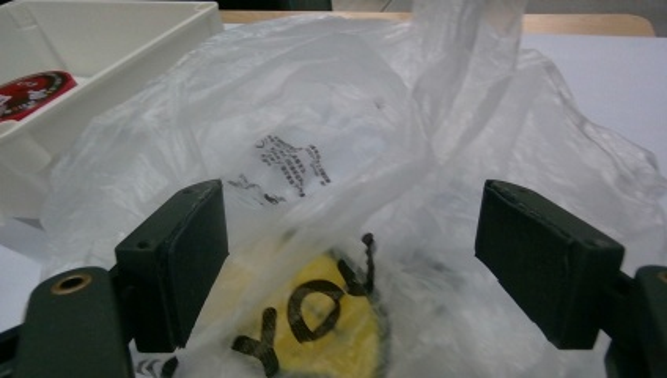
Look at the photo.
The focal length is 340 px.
> Measured from the camera, is the surface at (x=316, y=301) farther than the surface at (x=644, y=70)? Reply YES or NO.
NO
> How much distance separates the camera from the surface at (x=585, y=315)? A rough figure will do. Use a full sentence.
Along the camera's viewing axis, the surface at (x=585, y=315) is 7 cm out.
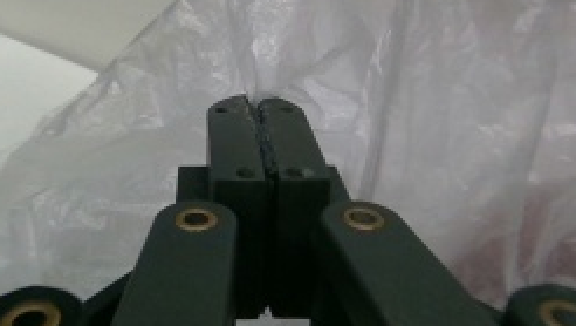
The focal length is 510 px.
> Measured from the camera, is the surface at (x=225, y=216) farther than the surface at (x=29, y=45)? Reply YES or NO.
NO
> How much distance separates the camera from the surface at (x=12, y=130)? A rough figure will do. Use a full sentence.
Along the camera's viewing axis, the surface at (x=12, y=130) is 32 cm out.
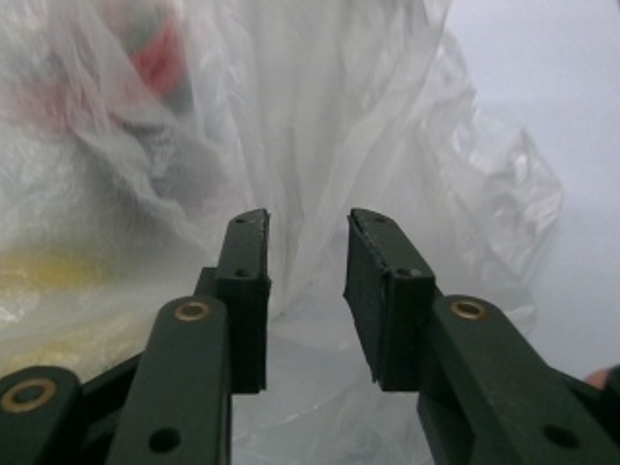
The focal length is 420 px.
> Measured from the camera, is the surface at (x=256, y=417) farther than the surface at (x=111, y=167)? Reply YES or NO.
NO
> How much distance separates the camera from the surface at (x=126, y=142)? A rough figure will do. Use a full sentence.
Along the camera's viewing axis, the surface at (x=126, y=142) is 17 cm out.
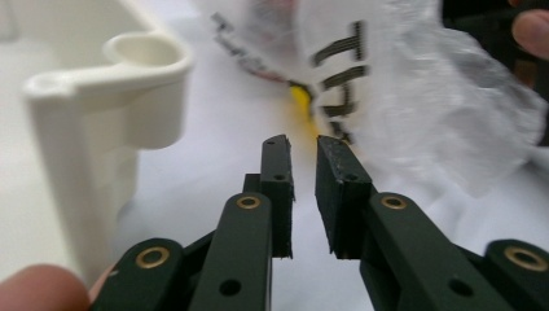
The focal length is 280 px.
> Measured from the camera, is the surface at (x=166, y=69) farther than the surface at (x=29, y=172)? Reply YES or NO.
NO
> How much distance separates the camera from the surface at (x=251, y=35)? A rough figure will do. Use a full sentence.
Along the camera's viewing axis, the surface at (x=251, y=35) is 20 cm out.
